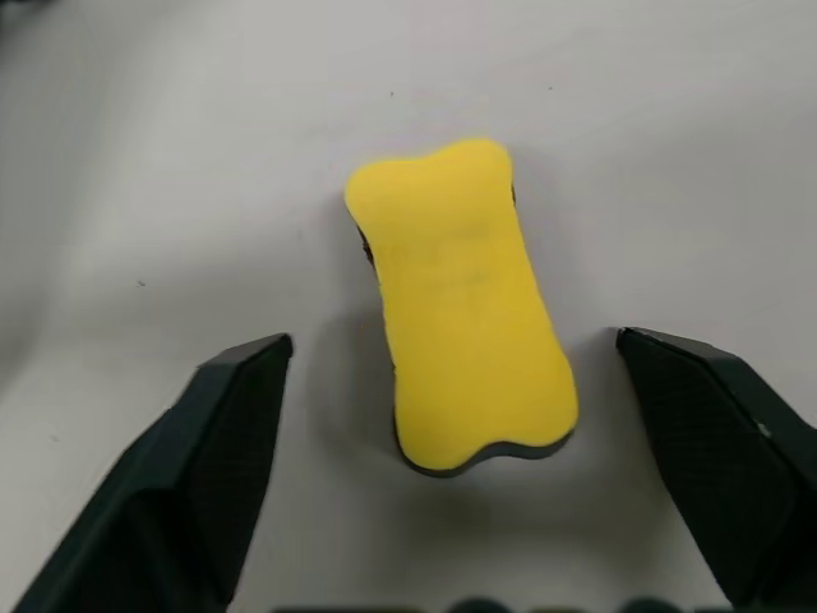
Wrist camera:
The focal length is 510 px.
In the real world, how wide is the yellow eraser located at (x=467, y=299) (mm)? 31 millimeters
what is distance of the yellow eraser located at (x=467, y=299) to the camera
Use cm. 9.6 centimeters
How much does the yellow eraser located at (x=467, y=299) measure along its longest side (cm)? 6.5 centimeters
